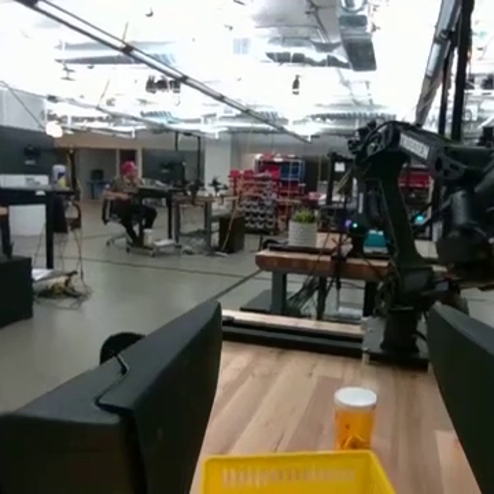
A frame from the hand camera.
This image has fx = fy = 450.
**Question:** From fingertips to the white cap, what's the distance? Roughly is fine. Write numbers in words.
**Answer:** Forty-one centimetres.

**Question:** Is the basket at <335, 472> sitting left or right of the fingertips?
**Answer:** Right.

**Question:** How far forward, along the gripper's axis, is the basket at <335, 472> from the tips of the jaws? Roughly is fine. Write numbers in words.
**Answer:** Twenty-one centimetres.

**Question:** How far should the fingers shift up or down, in the wrist frame, to be in line with the basket at <335, 472>? Roughly is fine. Write numbers in words.
**Answer:** Twenty-seven centimetres down.

